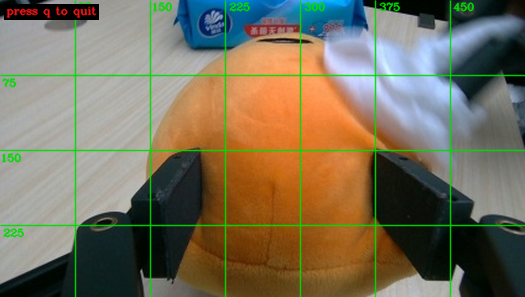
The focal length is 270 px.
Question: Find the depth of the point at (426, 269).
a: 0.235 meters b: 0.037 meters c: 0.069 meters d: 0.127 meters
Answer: c

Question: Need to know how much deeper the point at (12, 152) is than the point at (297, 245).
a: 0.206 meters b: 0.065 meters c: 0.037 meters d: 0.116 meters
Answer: d

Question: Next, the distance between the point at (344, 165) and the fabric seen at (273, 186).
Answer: 0.024 meters

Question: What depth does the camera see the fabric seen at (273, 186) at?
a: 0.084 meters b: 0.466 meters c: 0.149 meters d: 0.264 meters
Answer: a

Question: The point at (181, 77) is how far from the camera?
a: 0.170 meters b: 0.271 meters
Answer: b

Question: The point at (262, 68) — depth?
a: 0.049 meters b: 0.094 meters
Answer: b

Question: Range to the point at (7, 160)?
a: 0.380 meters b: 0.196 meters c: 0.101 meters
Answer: b

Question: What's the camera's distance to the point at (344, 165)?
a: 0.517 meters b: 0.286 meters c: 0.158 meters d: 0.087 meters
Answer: d

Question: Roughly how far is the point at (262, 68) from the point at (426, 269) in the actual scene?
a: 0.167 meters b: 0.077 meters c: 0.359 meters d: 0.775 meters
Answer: b

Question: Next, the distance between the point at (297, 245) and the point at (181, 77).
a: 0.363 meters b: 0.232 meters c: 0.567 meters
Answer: b

